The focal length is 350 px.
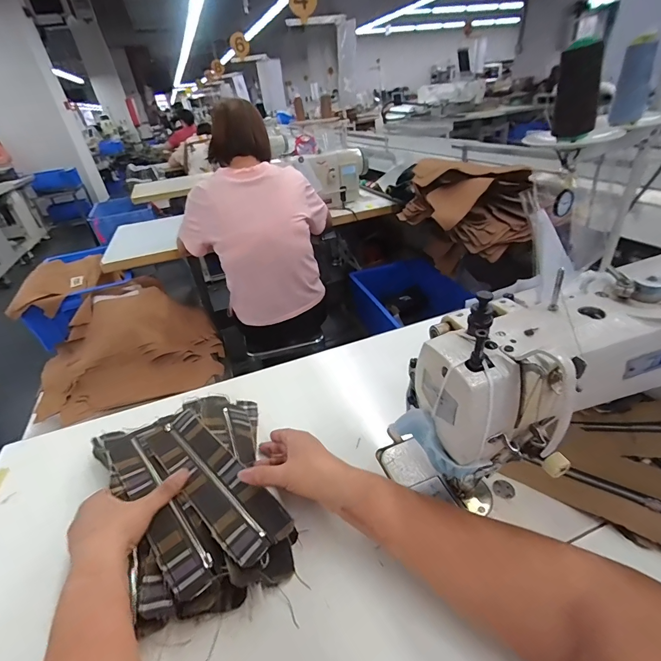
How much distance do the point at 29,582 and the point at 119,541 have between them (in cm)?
15.3

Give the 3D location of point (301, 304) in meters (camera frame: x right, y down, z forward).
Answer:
(-0.100, -0.089, 1.197)

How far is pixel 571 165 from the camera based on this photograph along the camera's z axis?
50.8 centimetres

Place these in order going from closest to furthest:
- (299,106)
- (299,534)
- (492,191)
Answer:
(299,534)
(492,191)
(299,106)

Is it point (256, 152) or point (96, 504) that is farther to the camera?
point (256, 152)

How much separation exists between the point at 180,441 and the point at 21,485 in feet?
0.759

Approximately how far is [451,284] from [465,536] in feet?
4.104

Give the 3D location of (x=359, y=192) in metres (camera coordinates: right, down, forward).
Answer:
(0.133, -0.642, 1.654)

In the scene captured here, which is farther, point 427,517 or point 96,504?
point 96,504

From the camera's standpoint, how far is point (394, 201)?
4.925 feet

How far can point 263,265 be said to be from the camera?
3.629ft

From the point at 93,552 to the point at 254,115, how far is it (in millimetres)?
1161

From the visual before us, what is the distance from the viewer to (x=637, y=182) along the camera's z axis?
716mm

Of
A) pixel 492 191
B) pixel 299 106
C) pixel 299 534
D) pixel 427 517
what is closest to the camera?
pixel 427 517

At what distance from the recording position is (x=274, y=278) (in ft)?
3.694

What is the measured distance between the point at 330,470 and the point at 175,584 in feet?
0.580

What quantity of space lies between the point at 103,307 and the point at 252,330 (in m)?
0.479

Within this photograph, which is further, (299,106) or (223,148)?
(299,106)

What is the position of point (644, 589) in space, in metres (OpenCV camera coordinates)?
(0.227, 0.187, 0.255)

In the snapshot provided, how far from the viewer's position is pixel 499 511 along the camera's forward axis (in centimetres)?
39.5

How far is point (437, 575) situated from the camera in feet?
1.002

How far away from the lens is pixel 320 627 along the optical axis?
1.066ft

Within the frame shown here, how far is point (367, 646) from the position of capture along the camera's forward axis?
0.309 m
